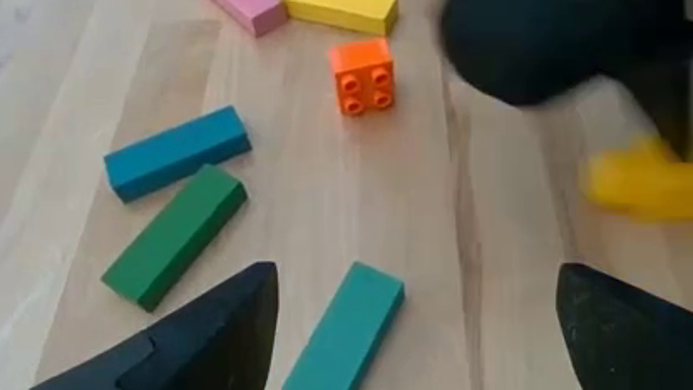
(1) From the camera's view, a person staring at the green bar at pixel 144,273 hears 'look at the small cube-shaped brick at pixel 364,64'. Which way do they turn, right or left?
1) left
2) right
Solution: 2
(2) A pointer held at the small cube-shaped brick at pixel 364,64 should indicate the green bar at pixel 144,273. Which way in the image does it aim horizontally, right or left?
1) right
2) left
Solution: 2
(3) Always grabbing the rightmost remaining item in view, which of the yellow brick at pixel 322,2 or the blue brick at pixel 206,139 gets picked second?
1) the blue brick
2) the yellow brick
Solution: 1
